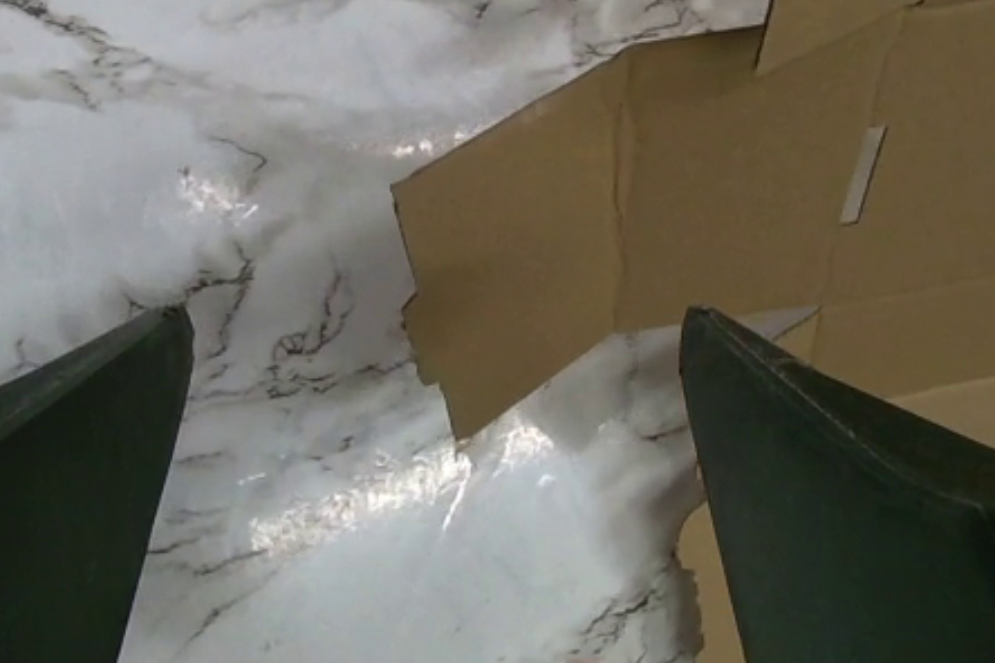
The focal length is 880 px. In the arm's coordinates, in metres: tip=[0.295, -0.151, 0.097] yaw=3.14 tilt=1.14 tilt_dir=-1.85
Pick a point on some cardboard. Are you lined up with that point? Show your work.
Cardboard: pixel (935, 164)
Spot straight below the gripper: (278, 349)
Gap right in the picture ≈ 0.113 m
Gap up in the picture ≈ 0.038 m
Picture right, in the arm's axes = (cos(yaw), sin(yaw)) = (cos(3.14), sin(3.14)) = (-1.000, 0.002)
Picture up, in the arm's axes = (-sin(yaw), cos(yaw)) = (-0.002, -1.000)
Move = gap right · picture right + gap up · picture up = 0.113 · (-1.000, 0.002) + 0.038 · (-0.002, -1.000) = (-0.113, -0.038) m
Goal = tip + move = (0.295, -0.151) + (-0.113, -0.038) = (0.182, -0.189) m
Length of the move = √((-0.113)² + (-0.038)²) = 0.119 m
Lined up (within 0.02 m)? 0.119 ≥ 0.02, so no
